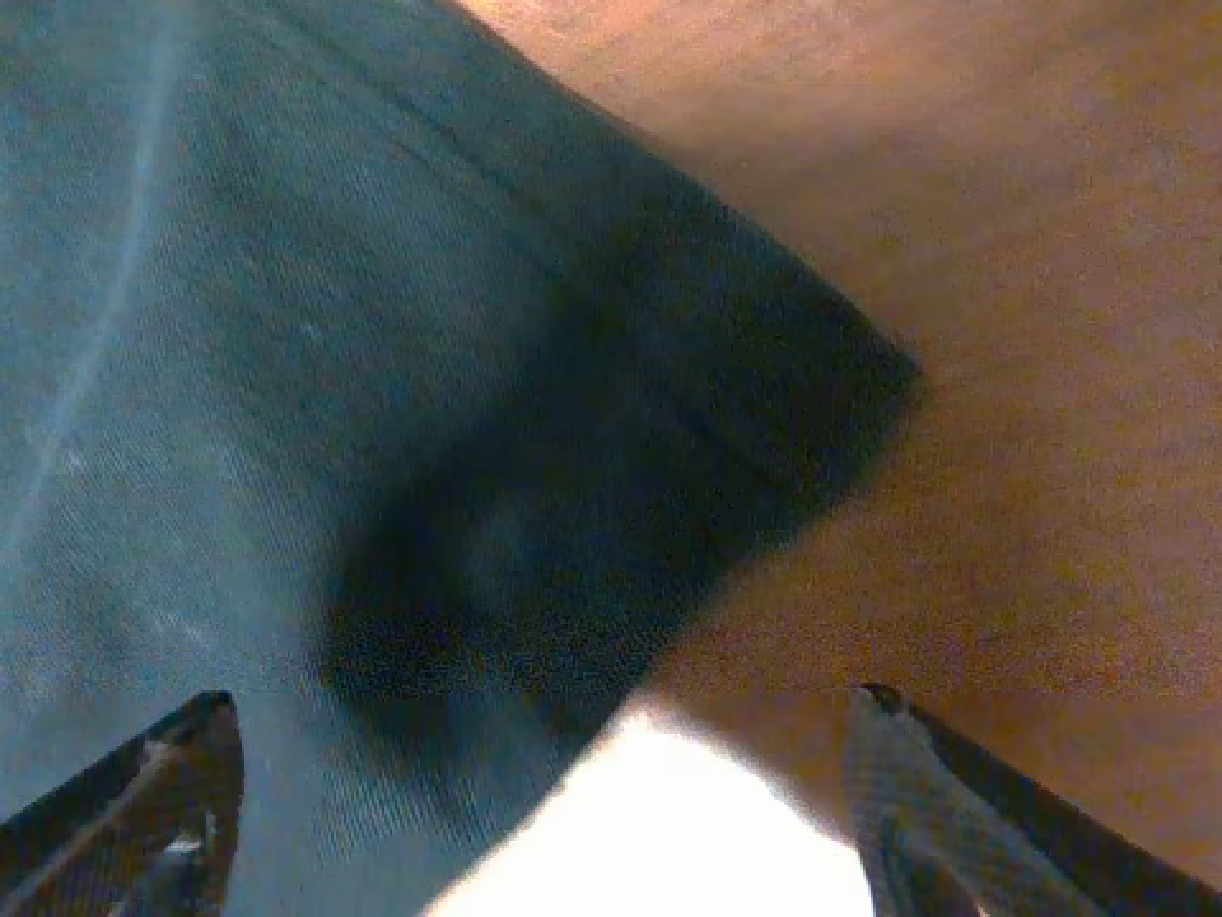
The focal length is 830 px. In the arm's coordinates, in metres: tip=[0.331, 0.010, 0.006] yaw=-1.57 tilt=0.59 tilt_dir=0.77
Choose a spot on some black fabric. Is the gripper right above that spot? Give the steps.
Black fabric: pixel (286, 390)
Going straight down, the gripper lands at: (595, 711)
Offset right in the image: about -0.048 m
Offset up in the image: about 0.044 m
Image right, in the arm's axes = (cos(yaw), sin(yaw)) = (cos(-1.57), sin(-1.57)) = (0.001, -1.000)
Image up, in the arm's axes = (-sin(yaw), cos(yaw)) = (1.000, 0.001)
Move = offset right * image right + offset up * image up = -0.048 * (0.001, -1.000) + 0.044 * (1.000, 0.001) = (0.044, 0.048) m
New position = tip + move = (0.331, 0.010) + (0.044, 0.048) = (0.375, 0.058) m
Length of the move = sqrt(0.044^2 + 0.048^2) = 0.065 m
Lined up (within 0.02 m)? 0.065 >= 0.02, so no
